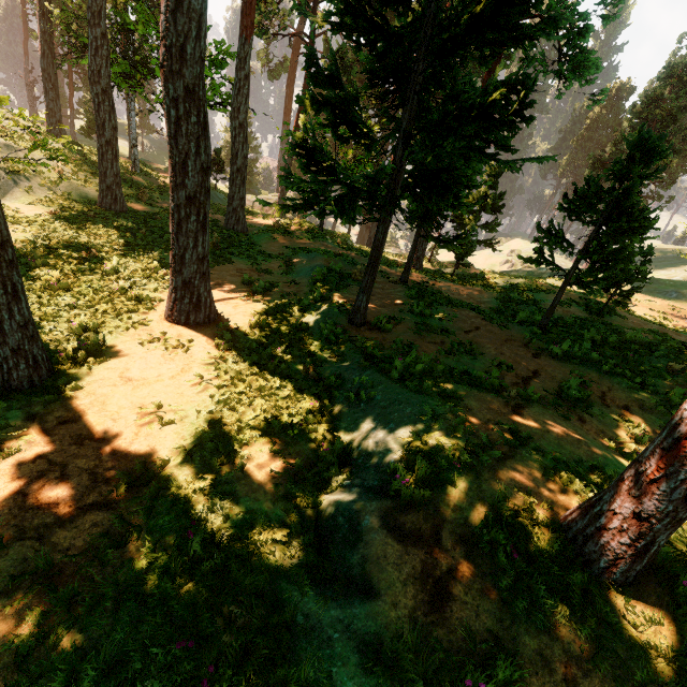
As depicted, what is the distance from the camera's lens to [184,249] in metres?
8.77

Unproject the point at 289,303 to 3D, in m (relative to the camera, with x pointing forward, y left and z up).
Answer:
(12.10, 1.91, 1.42)

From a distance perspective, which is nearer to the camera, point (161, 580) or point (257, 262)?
point (161, 580)

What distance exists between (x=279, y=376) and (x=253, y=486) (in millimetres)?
3057

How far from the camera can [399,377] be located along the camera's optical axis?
7414 mm

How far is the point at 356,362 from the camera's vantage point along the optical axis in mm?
8750

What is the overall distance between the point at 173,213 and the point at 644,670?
10898 millimetres

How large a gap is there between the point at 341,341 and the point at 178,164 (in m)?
5.80

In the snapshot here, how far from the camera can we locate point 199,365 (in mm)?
7941

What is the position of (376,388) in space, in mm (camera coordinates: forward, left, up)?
(7426, -708, -963)

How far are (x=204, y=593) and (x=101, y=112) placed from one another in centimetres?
2113

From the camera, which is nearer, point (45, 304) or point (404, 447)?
point (404, 447)

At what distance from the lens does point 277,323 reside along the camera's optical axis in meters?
10.5

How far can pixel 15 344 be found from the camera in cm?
614

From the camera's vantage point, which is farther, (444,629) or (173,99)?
(173,99)

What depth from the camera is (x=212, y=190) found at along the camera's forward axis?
3175 centimetres

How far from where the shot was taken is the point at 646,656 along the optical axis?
3586 mm

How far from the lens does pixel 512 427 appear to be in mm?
6484

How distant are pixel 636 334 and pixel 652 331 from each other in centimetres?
668

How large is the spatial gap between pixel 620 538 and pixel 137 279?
1350 cm

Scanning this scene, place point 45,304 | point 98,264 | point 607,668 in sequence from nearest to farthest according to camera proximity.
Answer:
point 607,668
point 45,304
point 98,264

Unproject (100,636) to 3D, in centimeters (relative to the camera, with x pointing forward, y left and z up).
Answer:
(353, 250, -301)

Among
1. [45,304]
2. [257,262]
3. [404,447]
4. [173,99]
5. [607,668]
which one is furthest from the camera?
[257,262]
